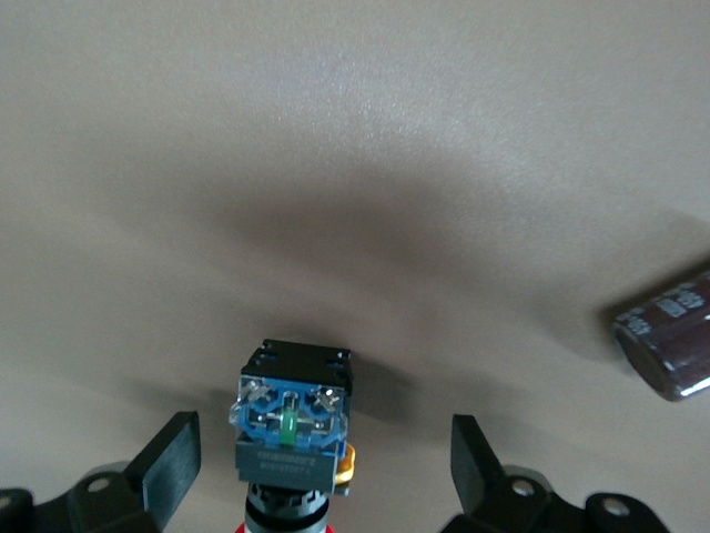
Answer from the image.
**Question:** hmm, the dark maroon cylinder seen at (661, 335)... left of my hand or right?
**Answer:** Right, that's it.

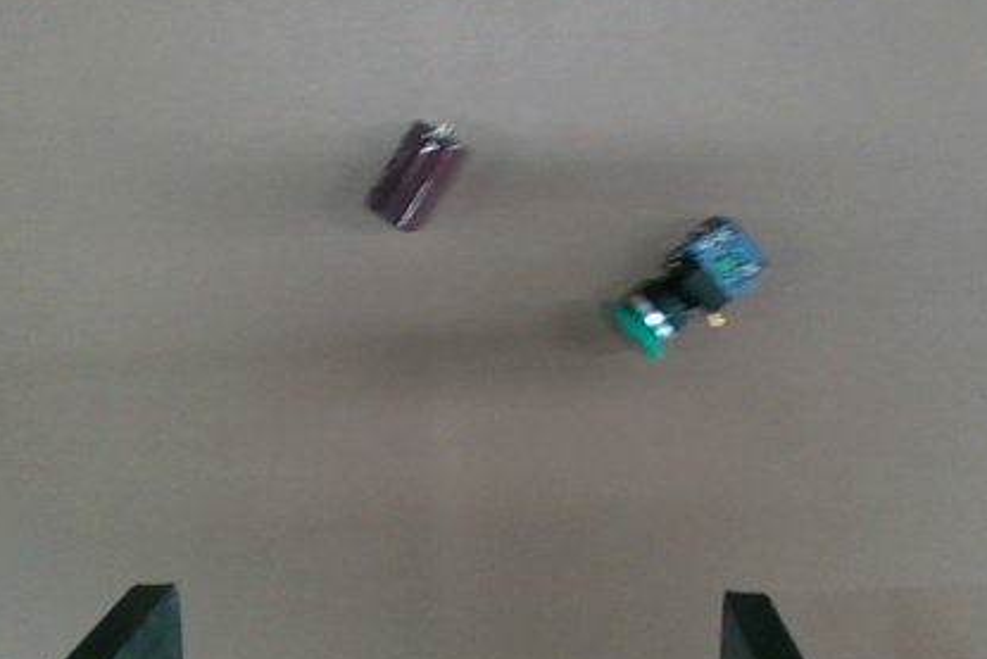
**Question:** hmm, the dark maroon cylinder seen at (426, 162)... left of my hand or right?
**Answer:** Left, that's it.

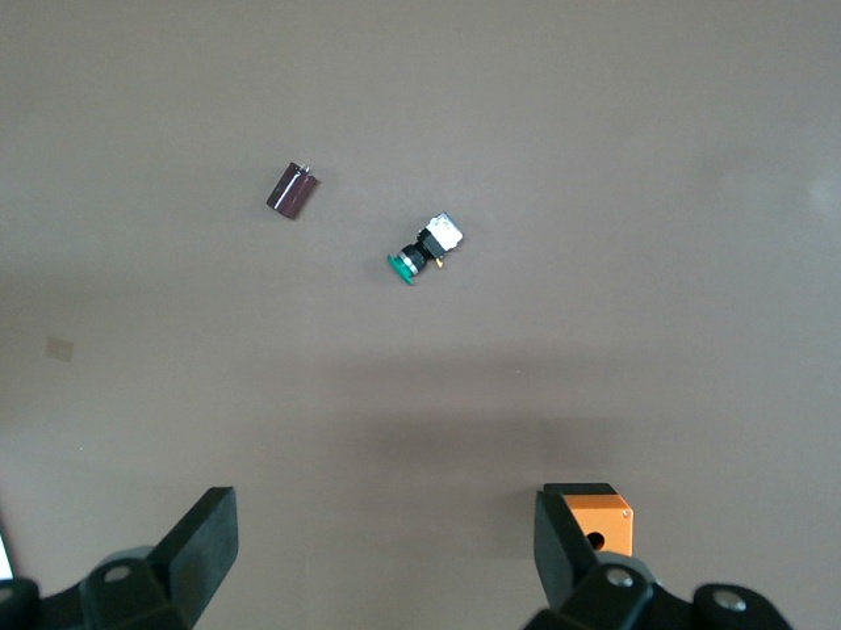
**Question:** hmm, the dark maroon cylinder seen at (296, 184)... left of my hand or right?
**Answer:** Left, that's it.

